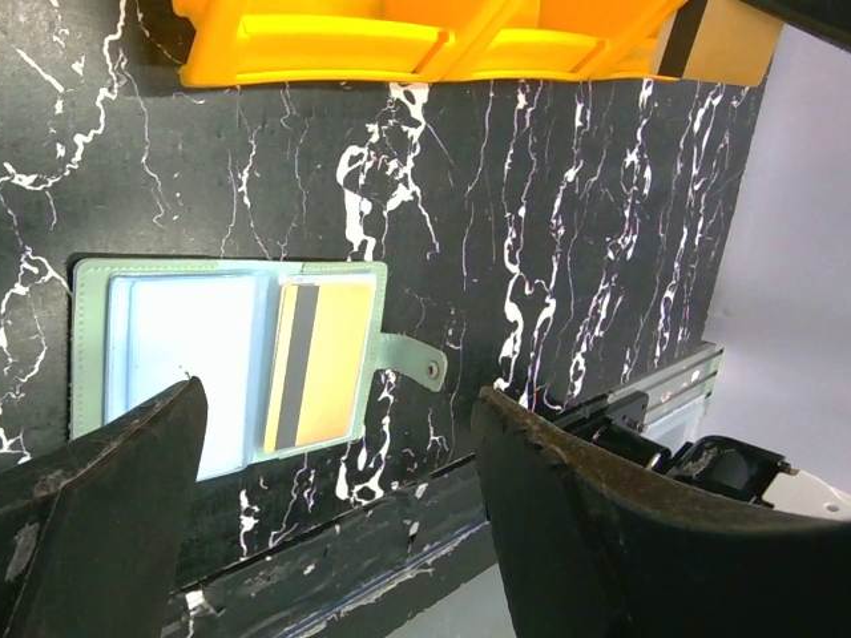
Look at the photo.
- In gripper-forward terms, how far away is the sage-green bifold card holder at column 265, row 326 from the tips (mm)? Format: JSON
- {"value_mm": 87}
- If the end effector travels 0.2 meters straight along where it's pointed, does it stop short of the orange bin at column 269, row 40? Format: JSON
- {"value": false}
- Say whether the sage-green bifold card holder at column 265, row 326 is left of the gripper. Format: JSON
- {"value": true}
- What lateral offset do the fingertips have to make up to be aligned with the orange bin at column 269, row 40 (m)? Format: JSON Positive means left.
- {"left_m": 0.022}
